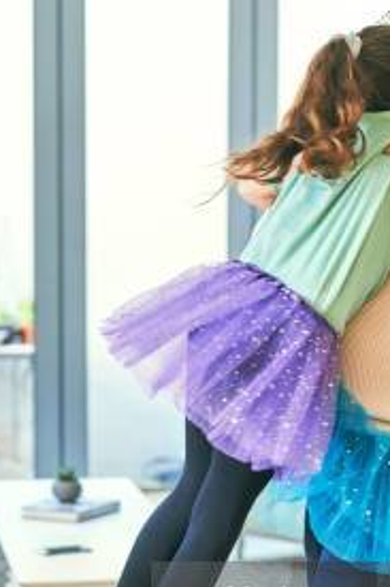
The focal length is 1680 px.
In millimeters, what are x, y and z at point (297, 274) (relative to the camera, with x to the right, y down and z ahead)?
(158, -30, 2596)

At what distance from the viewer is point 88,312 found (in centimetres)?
743

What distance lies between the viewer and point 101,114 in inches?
292

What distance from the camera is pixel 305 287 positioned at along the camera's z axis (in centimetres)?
259

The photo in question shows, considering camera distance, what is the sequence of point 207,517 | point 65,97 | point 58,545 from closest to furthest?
point 207,517 < point 58,545 < point 65,97

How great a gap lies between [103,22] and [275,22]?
30.0 inches

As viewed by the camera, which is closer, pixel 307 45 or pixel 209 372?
pixel 209 372

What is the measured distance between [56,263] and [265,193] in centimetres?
466

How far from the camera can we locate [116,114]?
743 cm

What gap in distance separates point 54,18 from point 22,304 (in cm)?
124

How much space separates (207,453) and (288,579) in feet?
13.1

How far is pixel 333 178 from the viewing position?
2.61 metres

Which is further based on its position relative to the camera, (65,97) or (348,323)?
(65,97)

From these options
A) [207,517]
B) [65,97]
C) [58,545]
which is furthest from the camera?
[65,97]

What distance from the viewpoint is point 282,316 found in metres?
2.58

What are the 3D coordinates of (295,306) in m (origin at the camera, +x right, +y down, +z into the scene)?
(0.15, 0.02, 2.59)

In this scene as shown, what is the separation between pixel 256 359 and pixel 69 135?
4.85 m

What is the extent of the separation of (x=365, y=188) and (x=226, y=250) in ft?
16.1

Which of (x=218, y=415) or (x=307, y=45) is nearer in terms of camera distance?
(x=218, y=415)

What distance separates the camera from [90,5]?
24.2 feet

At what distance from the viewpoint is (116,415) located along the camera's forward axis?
294 inches

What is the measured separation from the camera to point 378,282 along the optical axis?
270 centimetres

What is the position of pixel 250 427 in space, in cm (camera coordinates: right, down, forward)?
(8, 20, 253)
